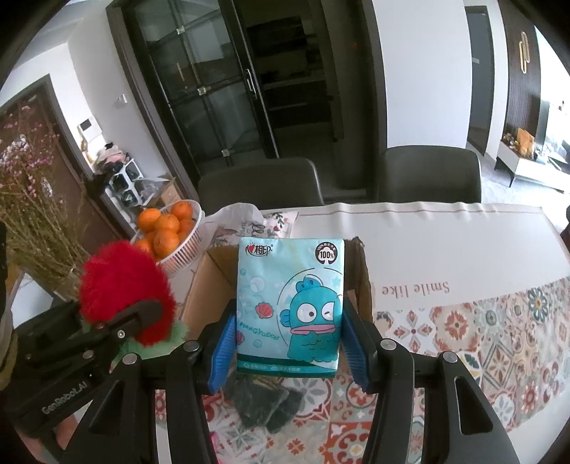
Operator: For a two-finger grasp, how wide is the tissue pack?
Robot: roughly 0.05 meters
Operator: Camera-wise, the cardboard box located at (214, 282) or the orange located at (147, 218), which is closer?
Robot: the cardboard box
Operator: Say the depth of the tissue pack.
Robot: roughly 0.10 meters
